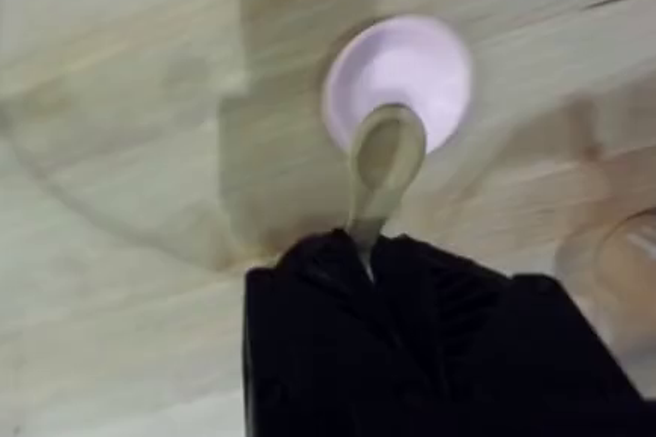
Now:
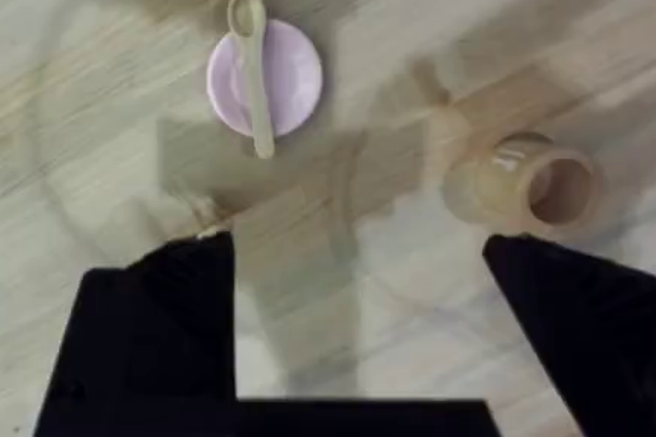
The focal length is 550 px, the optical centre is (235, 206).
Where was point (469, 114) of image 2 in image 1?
[614, 175]
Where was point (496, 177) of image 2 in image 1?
[630, 258]
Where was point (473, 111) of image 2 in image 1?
[621, 173]
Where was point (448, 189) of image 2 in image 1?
[564, 253]
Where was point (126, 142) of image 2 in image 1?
[209, 135]
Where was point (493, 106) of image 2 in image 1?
[645, 171]
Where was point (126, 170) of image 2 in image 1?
[202, 167]
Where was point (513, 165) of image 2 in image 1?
out of view
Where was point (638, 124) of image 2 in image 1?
out of view
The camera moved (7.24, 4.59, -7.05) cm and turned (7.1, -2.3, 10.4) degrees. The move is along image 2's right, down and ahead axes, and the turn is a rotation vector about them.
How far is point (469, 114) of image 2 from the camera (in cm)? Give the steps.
Same point in image 1: (614, 175)
Lens distortion: small
Corrected for the turn = (614, 175) rotated by (-7.1, 2.3, -10.4) degrees = (639, 171)
Shift in x = 639 - 469 = 170 px
Pixels from centre = 639 - 235 = 404 px
Depth = (focal length * move right - pixels from centre * move ahead) / shift = (550 * 7.24 - 404 * (-7.05)) / 170 = (3982 - (-2848.2)) / 170 = 6830.2 / 170 = 40.2 cm
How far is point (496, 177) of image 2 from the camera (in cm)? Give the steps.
Same point in image 1: (630, 258)
Lens distortion: small
Corrected for the turn = (630, 258) rotated by (-7.1, 2.3, -10.4) degrees = (679, 252)
Shift in x = 679 - 496 = 183 px
Pixels from centre = 679 - 235 = 444 px
Depth = (focal length * move right - pixels from centre * move ahead) / shift = (550 * 7.24 - 444 * (-7.05)) / 183 = (3982 - (-3130.2)) / 183 = 7112.2 / 183 = 38.9 cm
